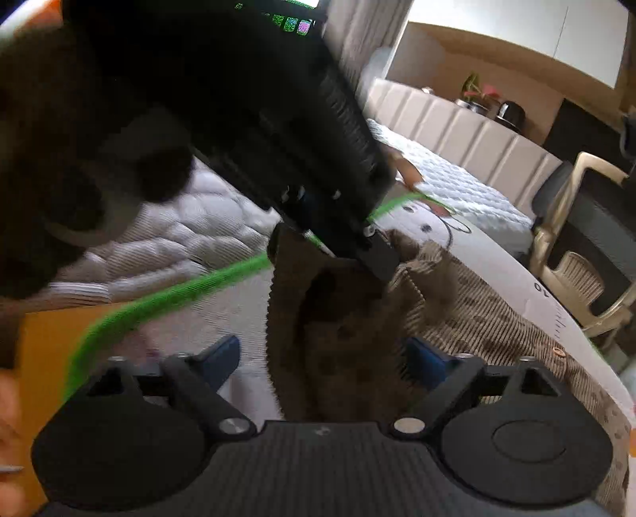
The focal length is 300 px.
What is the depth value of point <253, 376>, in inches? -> Close to 6.2 in.
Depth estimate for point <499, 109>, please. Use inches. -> Looks like 59.7 in.
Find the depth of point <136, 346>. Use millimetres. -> I'd say 143 mm.
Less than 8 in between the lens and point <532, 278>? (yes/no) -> No.
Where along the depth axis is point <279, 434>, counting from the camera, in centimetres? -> About 5.3 cm.
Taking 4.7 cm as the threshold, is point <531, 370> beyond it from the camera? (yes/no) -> Yes.
